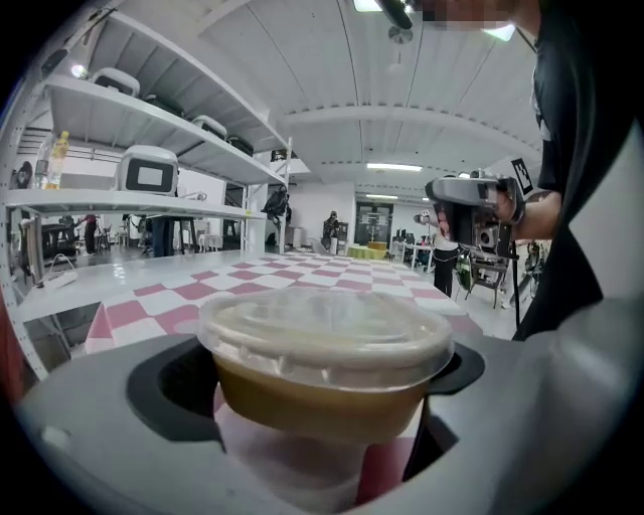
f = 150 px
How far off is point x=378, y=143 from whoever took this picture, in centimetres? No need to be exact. 275 centimetres
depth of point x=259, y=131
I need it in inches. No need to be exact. 47 inches
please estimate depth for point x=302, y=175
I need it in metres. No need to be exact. 4.84 metres
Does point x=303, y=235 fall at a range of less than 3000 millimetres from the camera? no
